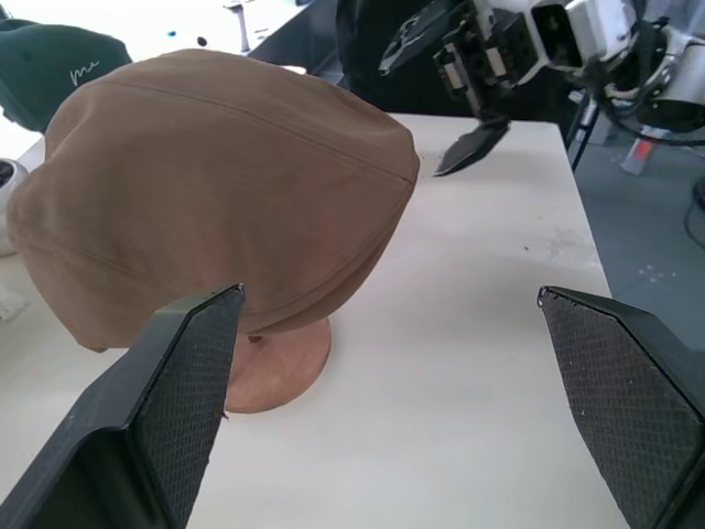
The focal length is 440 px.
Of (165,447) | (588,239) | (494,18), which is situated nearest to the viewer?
(165,447)

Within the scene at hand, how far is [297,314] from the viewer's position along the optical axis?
229mm

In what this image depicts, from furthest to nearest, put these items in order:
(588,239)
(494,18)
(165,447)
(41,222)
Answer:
(588,239) > (494,18) > (41,222) > (165,447)

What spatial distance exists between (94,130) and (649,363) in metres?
0.231

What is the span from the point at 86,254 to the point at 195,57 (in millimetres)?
124

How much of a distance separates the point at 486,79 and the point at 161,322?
12.30 inches

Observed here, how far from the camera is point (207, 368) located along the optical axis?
0.082 m

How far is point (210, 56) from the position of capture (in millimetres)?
244

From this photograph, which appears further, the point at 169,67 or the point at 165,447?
the point at 169,67

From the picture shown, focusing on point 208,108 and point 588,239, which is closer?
point 208,108

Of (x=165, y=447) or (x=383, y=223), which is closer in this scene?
(x=165, y=447)

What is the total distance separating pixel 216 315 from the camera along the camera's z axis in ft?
0.289

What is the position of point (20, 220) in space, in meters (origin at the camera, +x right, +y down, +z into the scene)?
(-0.157, -0.022, 0.203)

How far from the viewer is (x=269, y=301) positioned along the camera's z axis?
0.217m

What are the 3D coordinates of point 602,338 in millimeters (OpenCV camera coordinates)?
(47, 14, 81)

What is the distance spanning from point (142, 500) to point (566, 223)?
54.9 centimetres

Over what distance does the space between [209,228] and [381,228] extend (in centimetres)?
8.7

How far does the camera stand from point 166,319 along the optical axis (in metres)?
0.077

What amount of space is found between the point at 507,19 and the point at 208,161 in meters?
0.221

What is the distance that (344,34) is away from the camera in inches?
28.49

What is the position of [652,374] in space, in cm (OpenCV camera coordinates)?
(4.7, 1.7, 6.7)

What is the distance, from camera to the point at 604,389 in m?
0.079

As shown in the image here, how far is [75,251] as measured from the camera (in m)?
0.199
